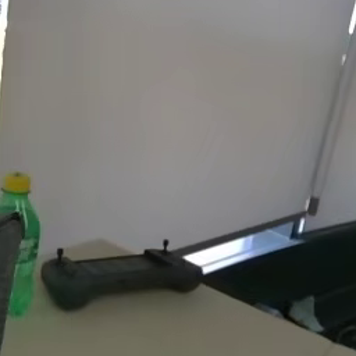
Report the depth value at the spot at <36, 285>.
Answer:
Roughly 69.9 centimeters.
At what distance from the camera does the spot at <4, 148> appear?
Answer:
Roughly 96.1 centimeters.
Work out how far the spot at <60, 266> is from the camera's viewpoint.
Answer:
Roughly 68.2 centimeters.
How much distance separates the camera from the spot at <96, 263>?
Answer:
Roughly 73.7 centimeters.
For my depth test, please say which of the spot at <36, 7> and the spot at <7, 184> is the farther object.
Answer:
The spot at <36, 7>.
